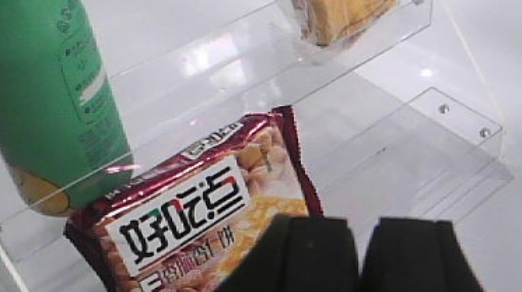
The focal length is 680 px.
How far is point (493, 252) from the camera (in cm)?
49.3
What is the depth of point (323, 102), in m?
0.629
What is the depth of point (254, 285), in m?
0.091
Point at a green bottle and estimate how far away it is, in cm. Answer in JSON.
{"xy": [18, 31], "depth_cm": 32.1}
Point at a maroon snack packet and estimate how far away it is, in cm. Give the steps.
Pixel: (164, 236)
Endpoints: (103, 282), (301, 166)
Span in pixels = sqrt((301 - 103)**2 + (282 - 166)**2) = 229 px
Real span ~ 13.1 cm
Depth = focal length * real span / span in pixels = 680 * 13.1 / 229 = 38.9 cm
